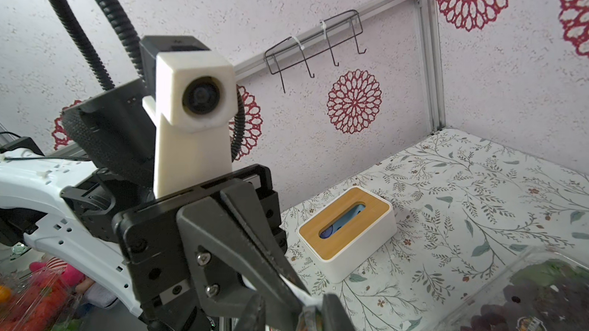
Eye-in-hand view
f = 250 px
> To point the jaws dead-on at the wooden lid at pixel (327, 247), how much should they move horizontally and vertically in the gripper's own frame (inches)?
The alignment correction needed for the wooden lid at pixel (327, 247) in gripper coordinates is 2.4 in right and 9.8 in down.
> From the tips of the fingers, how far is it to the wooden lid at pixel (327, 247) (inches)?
The gap between the jaw tips and the wooden lid at pixel (327, 247) is about 15.4 in.
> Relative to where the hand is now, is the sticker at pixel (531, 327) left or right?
The side of the gripper that the sticker at pixel (531, 327) is on is the right.
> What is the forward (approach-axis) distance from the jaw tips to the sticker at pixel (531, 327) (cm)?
The forward distance from the fingertips along the tool axis to the sticker at pixel (531, 327) is 9.8 cm.
